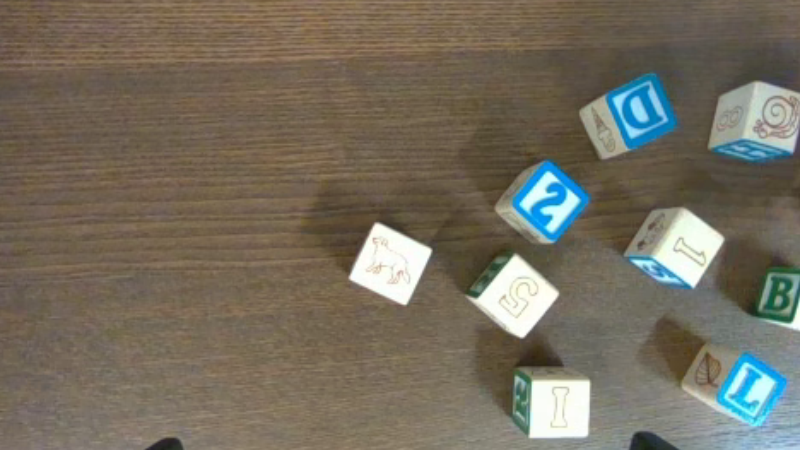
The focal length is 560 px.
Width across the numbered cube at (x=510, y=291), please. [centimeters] 3.6 centimeters
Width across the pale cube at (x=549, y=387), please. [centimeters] 3.7 centimeters
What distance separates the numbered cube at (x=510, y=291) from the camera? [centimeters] 27.0 centimeters
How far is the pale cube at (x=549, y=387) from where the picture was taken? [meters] 0.274 meters
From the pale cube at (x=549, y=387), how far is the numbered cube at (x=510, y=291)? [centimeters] 5.2 centimeters
